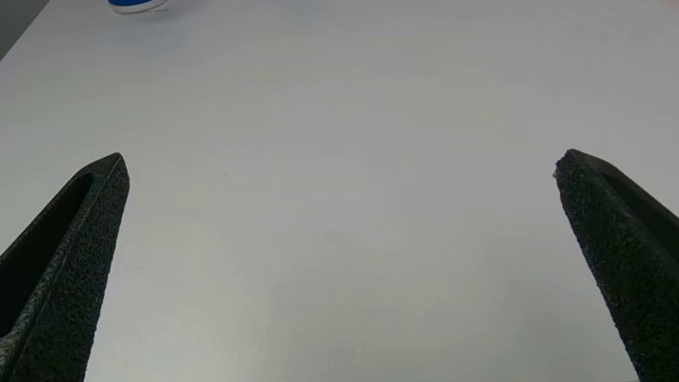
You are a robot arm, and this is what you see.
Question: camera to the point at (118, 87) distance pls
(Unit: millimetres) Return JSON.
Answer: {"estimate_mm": 407}

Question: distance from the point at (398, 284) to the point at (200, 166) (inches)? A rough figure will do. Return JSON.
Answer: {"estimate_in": 6}

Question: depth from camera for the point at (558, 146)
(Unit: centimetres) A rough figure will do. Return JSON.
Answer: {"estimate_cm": 32}

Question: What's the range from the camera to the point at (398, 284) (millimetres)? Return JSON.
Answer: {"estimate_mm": 256}

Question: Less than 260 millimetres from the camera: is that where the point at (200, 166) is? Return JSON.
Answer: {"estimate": false}

